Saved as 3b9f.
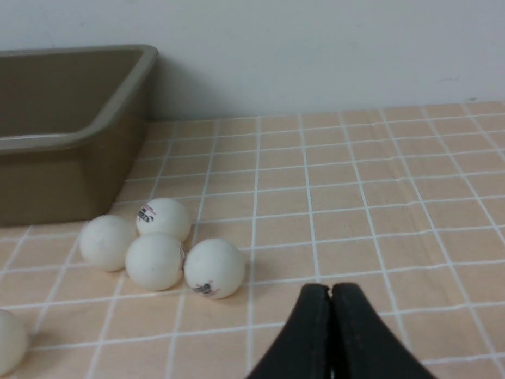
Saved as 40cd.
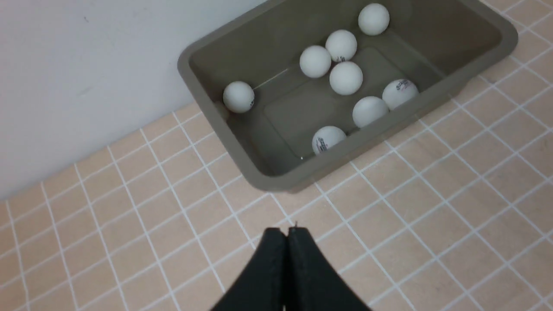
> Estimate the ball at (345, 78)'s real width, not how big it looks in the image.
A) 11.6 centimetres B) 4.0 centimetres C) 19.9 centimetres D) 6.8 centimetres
B
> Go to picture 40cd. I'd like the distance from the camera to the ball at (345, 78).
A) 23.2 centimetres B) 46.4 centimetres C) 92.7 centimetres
B
